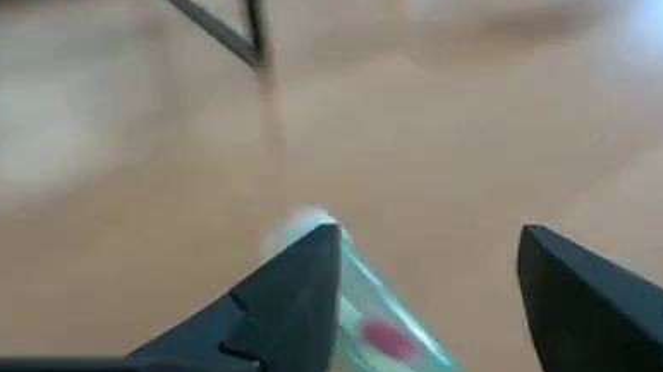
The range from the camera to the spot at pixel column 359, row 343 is 162 millimeters.
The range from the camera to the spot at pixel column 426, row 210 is 211 millimeters.
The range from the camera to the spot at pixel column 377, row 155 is 240 millimeters.
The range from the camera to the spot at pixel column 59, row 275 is 197 millimeters.
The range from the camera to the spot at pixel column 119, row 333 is 177 millimeters.
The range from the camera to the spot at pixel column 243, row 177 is 233 millimeters.
